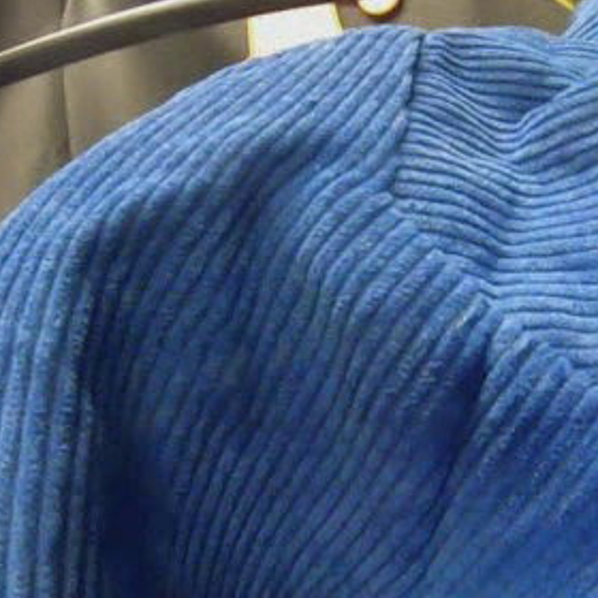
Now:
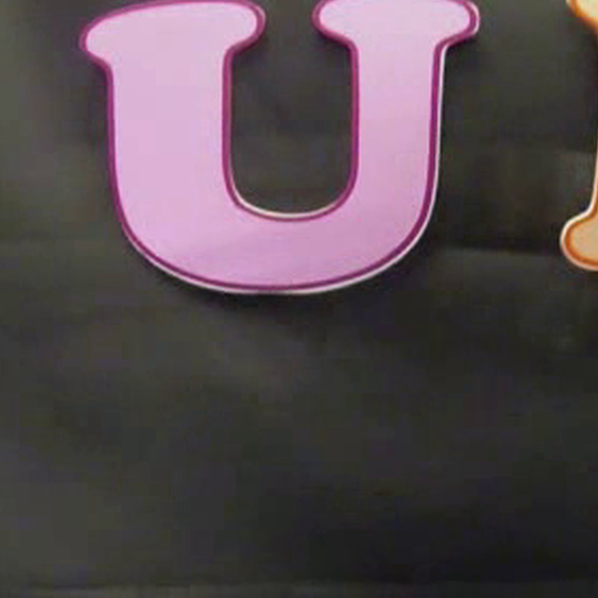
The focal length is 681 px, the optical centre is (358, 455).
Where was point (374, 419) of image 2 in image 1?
out of view
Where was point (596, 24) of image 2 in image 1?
out of view
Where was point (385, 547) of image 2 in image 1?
out of view
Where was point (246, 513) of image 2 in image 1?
out of view
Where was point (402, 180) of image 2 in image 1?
out of view
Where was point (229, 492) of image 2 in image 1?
out of view
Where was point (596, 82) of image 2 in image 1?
out of view
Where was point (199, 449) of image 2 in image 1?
out of view
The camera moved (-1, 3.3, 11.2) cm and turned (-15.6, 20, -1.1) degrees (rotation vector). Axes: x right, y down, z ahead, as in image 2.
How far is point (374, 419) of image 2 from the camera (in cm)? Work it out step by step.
In image 1: out of view, so can't triangulate
Depth ≈ 54.4 cm
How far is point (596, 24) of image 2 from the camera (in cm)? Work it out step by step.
In image 1: out of view, so can't triangulate
Depth ≈ 41.0 cm
